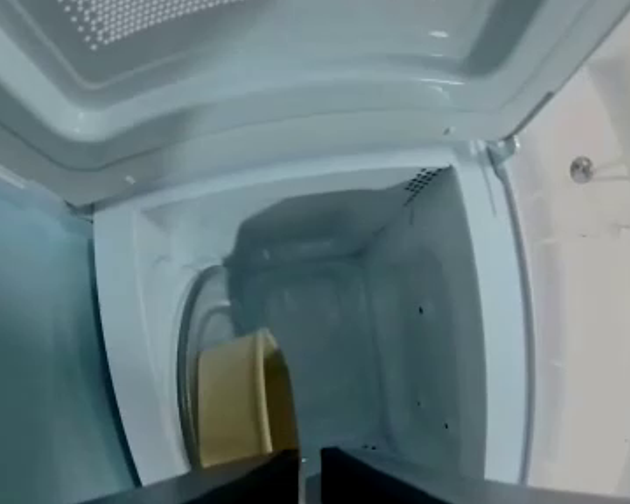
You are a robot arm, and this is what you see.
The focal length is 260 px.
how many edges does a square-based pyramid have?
eight edges
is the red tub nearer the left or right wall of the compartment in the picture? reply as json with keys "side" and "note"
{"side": "left", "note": "the tub is yellow, not red"}
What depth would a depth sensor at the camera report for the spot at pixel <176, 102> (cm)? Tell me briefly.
Maybe 9.1 centimetres.
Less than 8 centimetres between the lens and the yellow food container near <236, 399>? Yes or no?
No.
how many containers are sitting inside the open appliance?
just one
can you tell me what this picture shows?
it's a view into an open white microwave with a yellow tub on its turntable, and dark gripper parts along the bottom edge.
